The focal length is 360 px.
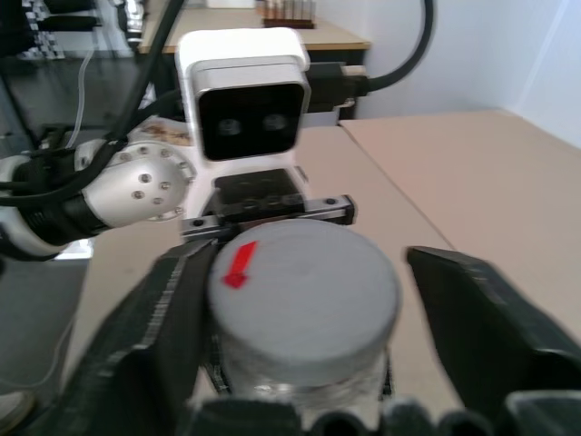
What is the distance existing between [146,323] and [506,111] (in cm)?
90.9

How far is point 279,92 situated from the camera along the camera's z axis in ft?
0.413

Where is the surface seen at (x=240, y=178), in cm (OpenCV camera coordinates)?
(-2.0, -1.7, 15.3)

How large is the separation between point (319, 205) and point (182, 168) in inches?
4.64

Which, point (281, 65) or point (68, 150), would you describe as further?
point (68, 150)

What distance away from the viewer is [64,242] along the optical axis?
24.9 centimetres

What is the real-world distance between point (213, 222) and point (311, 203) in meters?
0.043

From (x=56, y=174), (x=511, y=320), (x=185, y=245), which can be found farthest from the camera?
(x=56, y=174)

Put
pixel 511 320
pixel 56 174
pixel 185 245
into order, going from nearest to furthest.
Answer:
1. pixel 511 320
2. pixel 185 245
3. pixel 56 174

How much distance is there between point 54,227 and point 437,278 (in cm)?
24.4

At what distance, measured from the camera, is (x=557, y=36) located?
65.1cm

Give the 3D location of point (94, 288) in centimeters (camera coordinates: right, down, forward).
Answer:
(-18.2, 6.7, 33.7)

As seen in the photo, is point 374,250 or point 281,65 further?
point 281,65

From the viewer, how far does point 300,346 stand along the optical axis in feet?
0.240

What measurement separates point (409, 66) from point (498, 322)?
5.41 inches

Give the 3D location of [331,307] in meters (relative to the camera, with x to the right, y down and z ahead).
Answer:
(0.010, 0.020, 0.080)

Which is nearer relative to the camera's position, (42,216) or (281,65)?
(281,65)

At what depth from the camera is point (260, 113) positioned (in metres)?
0.132

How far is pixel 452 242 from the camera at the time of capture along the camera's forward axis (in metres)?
0.417

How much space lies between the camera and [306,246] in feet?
0.311

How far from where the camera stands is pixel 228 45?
0.126m

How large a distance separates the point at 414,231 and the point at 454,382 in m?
0.377

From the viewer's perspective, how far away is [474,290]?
0.071m
